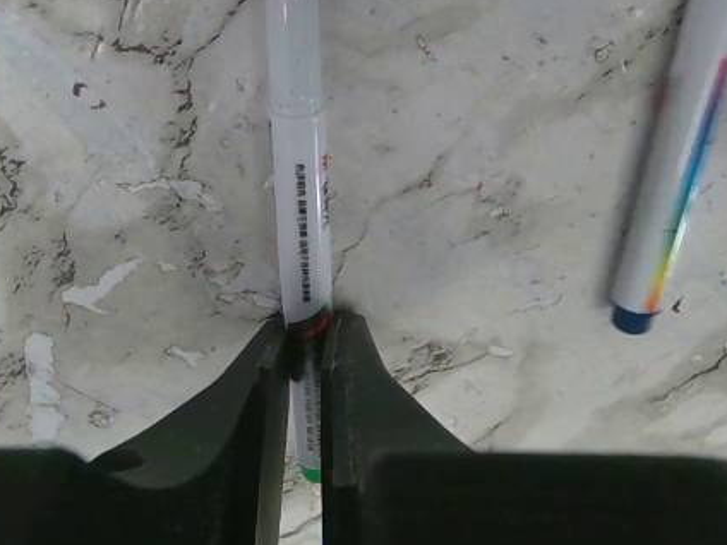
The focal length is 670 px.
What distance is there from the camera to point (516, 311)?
155 millimetres

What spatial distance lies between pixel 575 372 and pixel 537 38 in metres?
0.09

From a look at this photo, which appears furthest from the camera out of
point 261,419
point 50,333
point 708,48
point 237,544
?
point 50,333

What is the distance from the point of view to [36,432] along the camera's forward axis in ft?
0.53

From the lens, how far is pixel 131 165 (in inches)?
4.74

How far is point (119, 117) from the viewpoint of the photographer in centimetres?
11.4

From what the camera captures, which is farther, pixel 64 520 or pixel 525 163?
pixel 525 163

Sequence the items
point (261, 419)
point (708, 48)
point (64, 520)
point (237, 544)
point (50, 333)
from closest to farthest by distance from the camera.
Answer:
point (64, 520) → point (237, 544) → point (261, 419) → point (708, 48) → point (50, 333)

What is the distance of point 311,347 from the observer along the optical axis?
0.14 meters

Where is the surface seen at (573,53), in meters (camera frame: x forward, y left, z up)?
(0.118, -0.037, 0.039)

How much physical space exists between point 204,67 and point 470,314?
0.261 feet

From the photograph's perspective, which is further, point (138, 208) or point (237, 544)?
point (138, 208)

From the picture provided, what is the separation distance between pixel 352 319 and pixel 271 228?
0.03 m

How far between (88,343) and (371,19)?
0.09 metres

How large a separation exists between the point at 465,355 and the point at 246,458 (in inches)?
3.49

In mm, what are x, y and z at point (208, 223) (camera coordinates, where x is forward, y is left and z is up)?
(130, 30, 10)

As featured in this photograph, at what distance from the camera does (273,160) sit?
120mm

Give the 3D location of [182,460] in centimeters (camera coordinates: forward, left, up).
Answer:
(7.2, 1.9, -2.0)

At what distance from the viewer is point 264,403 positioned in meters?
0.10

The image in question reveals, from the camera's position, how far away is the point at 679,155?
0.437ft

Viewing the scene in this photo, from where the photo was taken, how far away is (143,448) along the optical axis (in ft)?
0.25

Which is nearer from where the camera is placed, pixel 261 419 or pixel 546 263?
pixel 261 419

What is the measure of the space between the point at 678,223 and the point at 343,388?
8.6 centimetres
